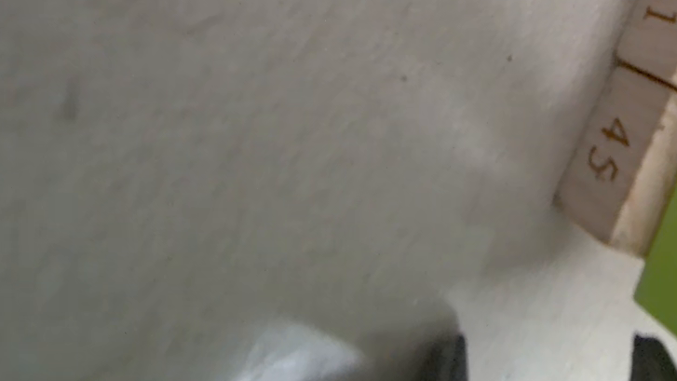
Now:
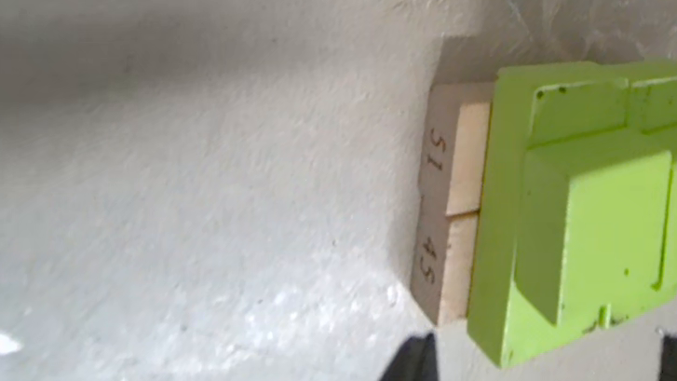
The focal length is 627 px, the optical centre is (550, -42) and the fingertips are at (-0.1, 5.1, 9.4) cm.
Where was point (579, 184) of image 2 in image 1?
out of view
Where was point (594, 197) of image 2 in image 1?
out of view
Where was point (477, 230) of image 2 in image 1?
out of view
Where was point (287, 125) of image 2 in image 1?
out of view
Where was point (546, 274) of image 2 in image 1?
out of view
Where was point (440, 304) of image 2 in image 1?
[619, 216]
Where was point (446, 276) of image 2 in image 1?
[641, 176]
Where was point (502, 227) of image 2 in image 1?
out of view
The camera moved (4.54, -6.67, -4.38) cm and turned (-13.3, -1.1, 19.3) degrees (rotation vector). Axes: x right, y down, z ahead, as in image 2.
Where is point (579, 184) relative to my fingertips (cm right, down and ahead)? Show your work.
In image 1: out of view, so can't triangulate
Depth ≈ 12.3 cm
Right of the camera ≈ 0.6 cm
Down from the camera ≈ 4.2 cm
Offset = (right, down, depth) − fingertips = (0.6, 4.2, 12.3) − (-0.1, 5.1, 9.4) = (0.7, -0.9, 2.9) cm
If I closed now, would that point be between the fingertips? no
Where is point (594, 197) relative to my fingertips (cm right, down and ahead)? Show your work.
In image 1: out of view, so can't triangulate
Depth ≈ 12.7 cm
Right of the camera ≈ 0.9 cm
Down from the camera ≈ 4.5 cm
Offset = (right, down, depth) − fingertips = (0.9, 4.5, 12.7) − (-0.1, 5.1, 9.4) = (1.0, -0.6, 3.3) cm
If I closed now, would that point be between the fingertips? no
